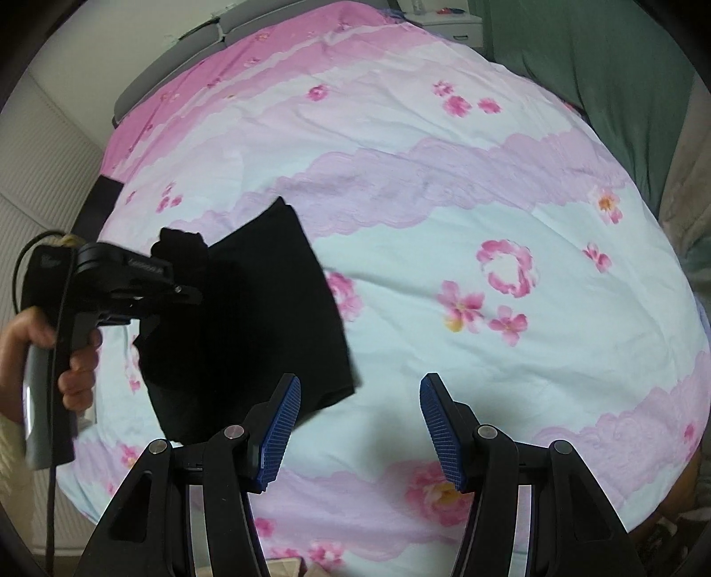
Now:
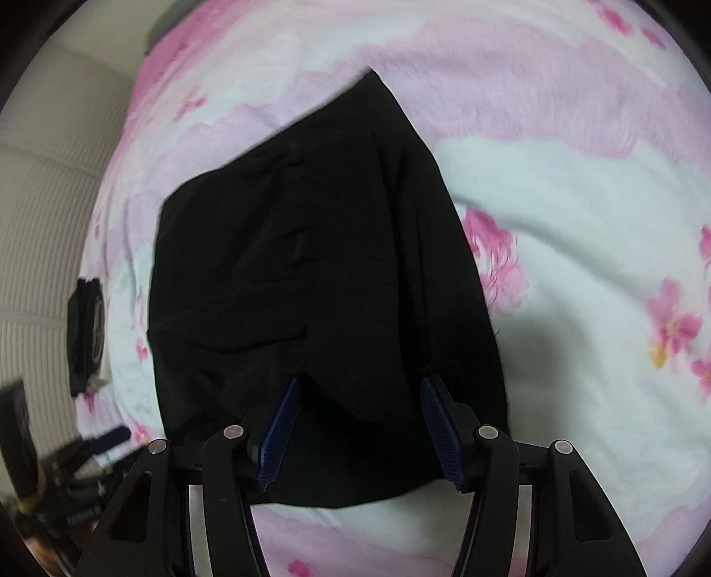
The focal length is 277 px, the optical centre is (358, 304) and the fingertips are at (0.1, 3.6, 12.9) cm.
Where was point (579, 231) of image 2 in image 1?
[389, 272]
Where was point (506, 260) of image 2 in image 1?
[351, 294]
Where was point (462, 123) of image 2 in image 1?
[328, 226]
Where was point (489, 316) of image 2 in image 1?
[343, 325]
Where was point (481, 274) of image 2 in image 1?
[337, 303]
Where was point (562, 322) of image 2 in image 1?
[384, 319]
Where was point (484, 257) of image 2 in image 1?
[339, 295]
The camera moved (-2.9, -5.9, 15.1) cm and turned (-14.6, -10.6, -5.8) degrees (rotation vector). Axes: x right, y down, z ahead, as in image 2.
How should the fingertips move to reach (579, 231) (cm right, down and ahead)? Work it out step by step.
In image 1: (389, 272)
Lens distortion: too large to triangulate
Depth by eye ≈ 10.9 cm
Right of the camera ≈ 11.8 cm
Down from the camera ≈ -3.9 cm
Offset = (right, down, depth) - fingertips = (11.8, -3.9, 10.9) - (0.1, 3.6, 12.9) = (11.7, -7.5, -2.0) cm
Would closing now pinch that exact spot? no
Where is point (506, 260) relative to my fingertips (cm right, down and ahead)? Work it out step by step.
In image 1: (351, 294)
Lens distortion: too large to triangulate
Depth by eye ≈ 13.0 cm
Right of the camera ≈ 7.8 cm
Down from the camera ≈ -2.3 cm
Offset = (right, down, depth) - fingertips = (7.8, -2.3, 13.0) - (0.1, 3.6, 12.9) = (7.7, -5.9, 0.1) cm
Would closing now pinch that exact spot? no
